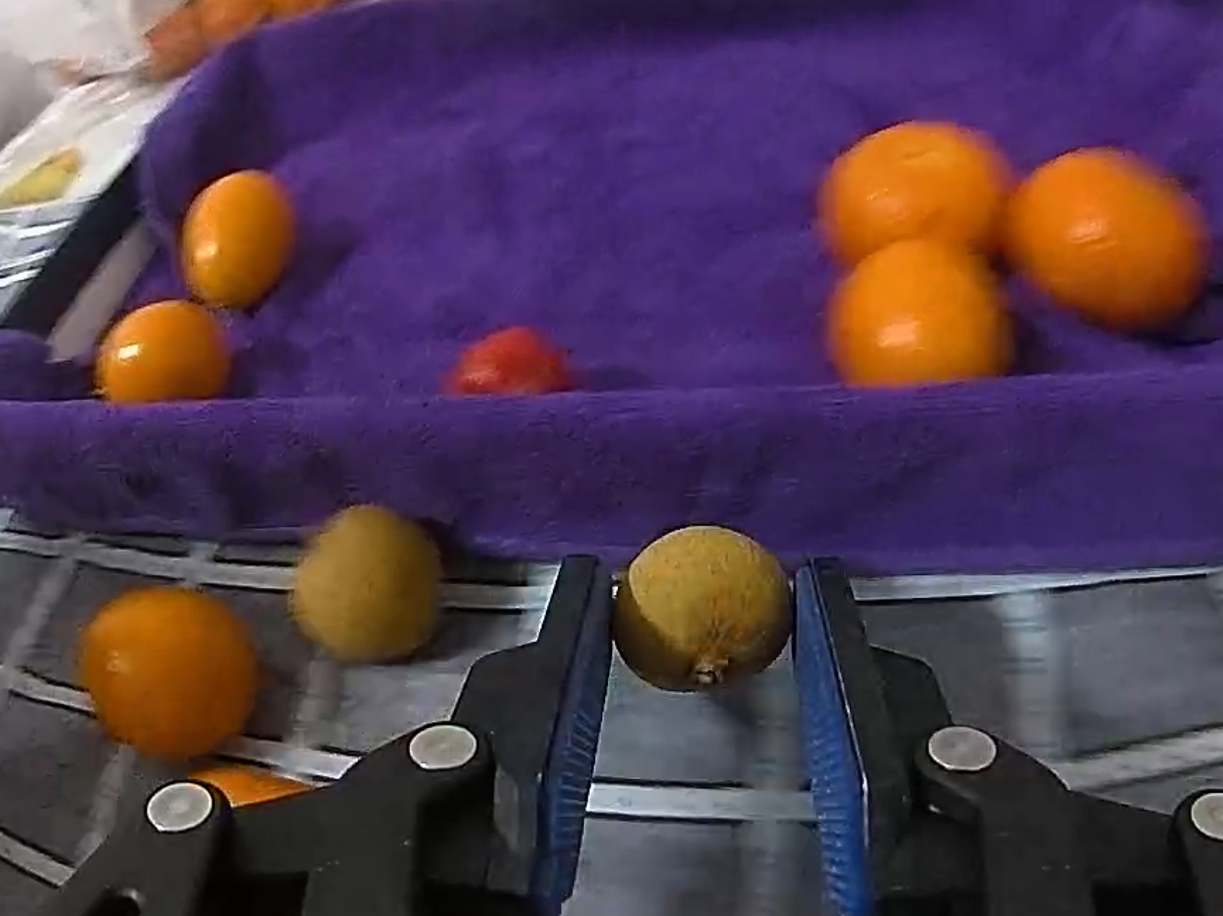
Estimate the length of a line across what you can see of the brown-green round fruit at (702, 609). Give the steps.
Real size ≈ 2.2 cm
Edges: (702, 526), (702, 689)
Size in the image = 689 - 526 = 163 px
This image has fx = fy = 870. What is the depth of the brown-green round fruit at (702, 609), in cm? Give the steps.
Distance = focal length · real size / size in the image = 870 · 2.2 / 163 = 11.7 cm
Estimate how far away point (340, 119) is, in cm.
29.1
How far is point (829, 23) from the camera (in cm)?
27.7
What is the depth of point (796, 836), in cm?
11.6
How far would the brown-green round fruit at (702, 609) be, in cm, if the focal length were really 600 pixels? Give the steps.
Distance = focal length · real size / size in the image = 600 · 2.2 / 163 = 8.1 cm
